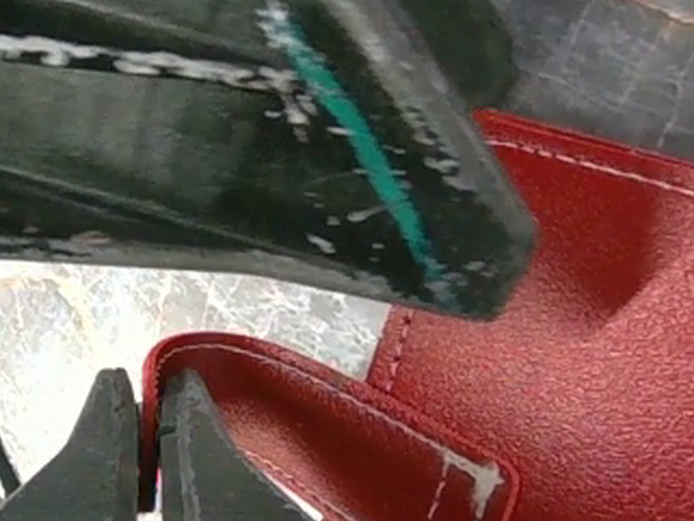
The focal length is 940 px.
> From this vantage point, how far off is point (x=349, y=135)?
98 mm
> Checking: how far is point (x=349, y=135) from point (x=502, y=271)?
23 mm
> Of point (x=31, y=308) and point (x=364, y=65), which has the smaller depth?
Point (x=364, y=65)
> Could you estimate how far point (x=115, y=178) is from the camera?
101 mm
